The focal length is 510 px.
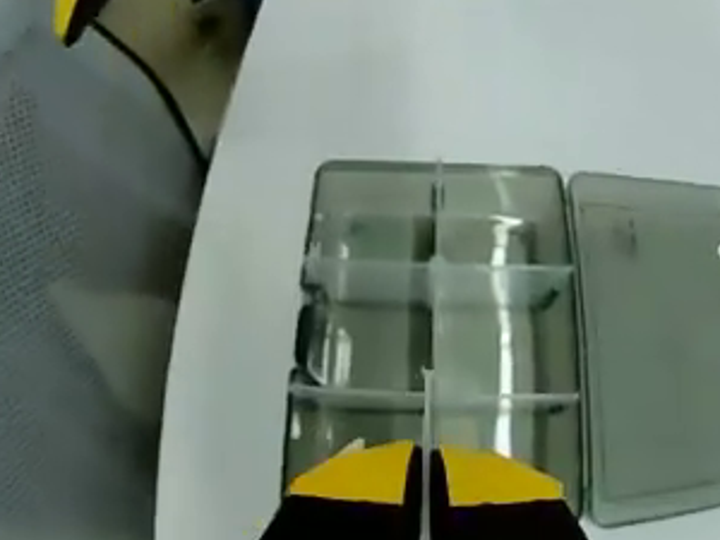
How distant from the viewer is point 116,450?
9.14 inches

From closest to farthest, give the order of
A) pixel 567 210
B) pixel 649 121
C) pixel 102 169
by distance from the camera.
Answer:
1. pixel 567 210
2. pixel 102 169
3. pixel 649 121

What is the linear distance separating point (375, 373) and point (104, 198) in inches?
6.58

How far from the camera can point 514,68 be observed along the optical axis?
0.982 feet

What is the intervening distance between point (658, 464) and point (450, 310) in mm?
123

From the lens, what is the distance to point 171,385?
0.807 feet

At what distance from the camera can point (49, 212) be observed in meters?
0.219

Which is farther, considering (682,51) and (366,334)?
(682,51)

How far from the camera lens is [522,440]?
216 mm

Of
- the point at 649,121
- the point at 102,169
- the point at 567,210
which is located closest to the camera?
the point at 567,210

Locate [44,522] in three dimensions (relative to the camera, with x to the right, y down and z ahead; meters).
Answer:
(-0.154, 0.122, 0.187)

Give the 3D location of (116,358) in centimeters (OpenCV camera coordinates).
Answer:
(-12.9, 4.9, 24.5)

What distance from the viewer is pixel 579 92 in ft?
0.942

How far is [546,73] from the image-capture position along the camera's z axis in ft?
0.970

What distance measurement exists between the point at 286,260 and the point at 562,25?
252 mm

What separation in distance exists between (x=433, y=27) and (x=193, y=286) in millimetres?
231

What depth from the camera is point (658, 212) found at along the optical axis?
0.222 metres

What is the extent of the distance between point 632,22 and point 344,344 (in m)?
0.310

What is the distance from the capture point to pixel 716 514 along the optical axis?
0.186 meters

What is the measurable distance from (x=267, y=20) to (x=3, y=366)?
290 millimetres

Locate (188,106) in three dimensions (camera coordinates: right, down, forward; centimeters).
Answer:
(-46.8, -42.1, 125.6)

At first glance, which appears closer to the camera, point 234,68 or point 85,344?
point 85,344

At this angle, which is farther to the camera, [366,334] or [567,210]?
[366,334]
